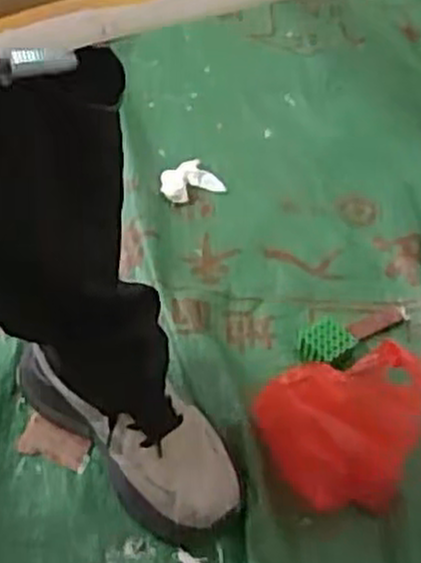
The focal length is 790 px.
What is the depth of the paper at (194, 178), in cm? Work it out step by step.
Edges: (160, 192), (217, 177)
True size ~ 7.8 cm
Size in pixels = sqrt((217 - 160)**2 + (192 - 177)**2) = 59 px
Depth = focal length * true size / size in pixels = 790 * 7.8 / 59 = 104.4 cm
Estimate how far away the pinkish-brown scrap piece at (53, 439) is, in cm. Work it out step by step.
Edges: (23, 430), (87, 463)
True size ~ 7.2 cm
Size in pixels = sqrt((87 - 23)**2 + (463 - 430)**2) = 72 px
Depth = focal length * true size / size in pixels = 790 * 7.2 / 72 = 79.0 cm
